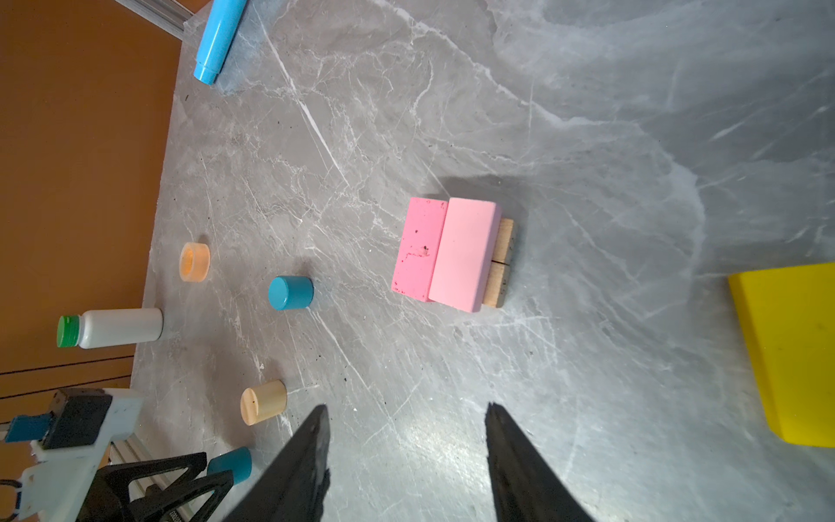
How much space is there between your fingertips and the pale pink bar at pixel (471, 223)?
Answer:
0.107 m
How much space is there between your fingertips and the tan cylinder at pixel (262, 399)?
Answer:
0.232 m
